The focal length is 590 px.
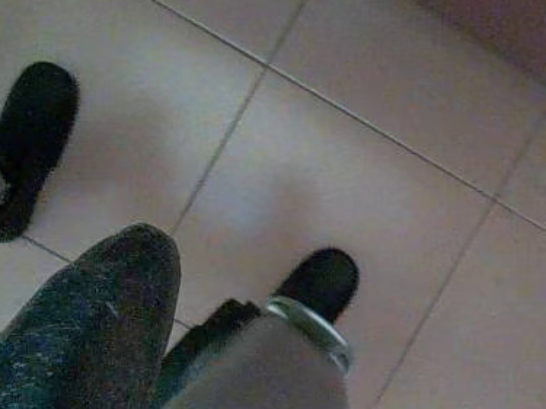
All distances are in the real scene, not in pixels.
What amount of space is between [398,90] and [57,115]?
368 mm

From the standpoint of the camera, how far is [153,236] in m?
0.10

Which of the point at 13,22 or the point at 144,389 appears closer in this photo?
the point at 144,389

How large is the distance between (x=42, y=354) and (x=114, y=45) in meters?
0.63

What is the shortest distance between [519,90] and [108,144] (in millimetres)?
459

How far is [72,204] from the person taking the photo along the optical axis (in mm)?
652

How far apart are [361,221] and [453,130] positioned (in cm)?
14.6

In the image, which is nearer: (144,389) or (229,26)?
(144,389)

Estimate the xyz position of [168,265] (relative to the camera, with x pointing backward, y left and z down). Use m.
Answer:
(-0.097, 0.017, 0.010)

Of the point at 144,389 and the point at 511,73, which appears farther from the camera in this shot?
the point at 511,73

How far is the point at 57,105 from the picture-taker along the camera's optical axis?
63.4 centimetres

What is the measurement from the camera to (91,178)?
2.135 ft

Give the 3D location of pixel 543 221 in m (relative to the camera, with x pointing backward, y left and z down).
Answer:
(-0.649, -0.312, 0.020)

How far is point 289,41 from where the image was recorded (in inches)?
25.19

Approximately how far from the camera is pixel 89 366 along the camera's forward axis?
6.5cm

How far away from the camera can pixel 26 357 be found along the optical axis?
63 mm

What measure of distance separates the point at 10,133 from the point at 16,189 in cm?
6.0

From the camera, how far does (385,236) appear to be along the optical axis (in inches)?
25.75

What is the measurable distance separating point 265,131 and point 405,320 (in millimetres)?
268

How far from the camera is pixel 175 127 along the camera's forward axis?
0.65 m

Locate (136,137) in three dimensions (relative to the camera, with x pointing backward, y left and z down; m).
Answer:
(-0.648, 0.148, -0.073)
